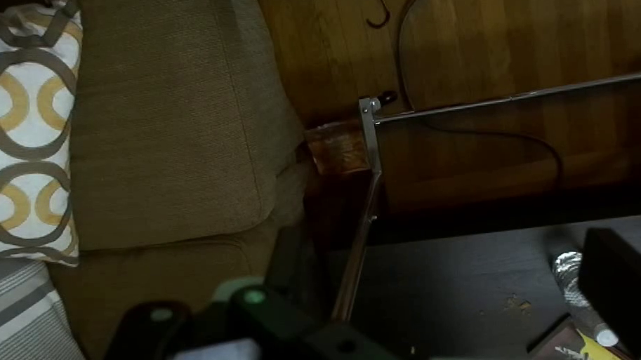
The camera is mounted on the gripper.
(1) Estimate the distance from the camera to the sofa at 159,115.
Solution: 33.6 in.
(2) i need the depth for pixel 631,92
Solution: 47.1 in.
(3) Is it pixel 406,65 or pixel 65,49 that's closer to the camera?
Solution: Pixel 65,49.
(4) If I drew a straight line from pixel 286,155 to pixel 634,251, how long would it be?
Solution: 41.5 in.
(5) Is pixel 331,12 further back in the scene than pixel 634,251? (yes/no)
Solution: Yes.
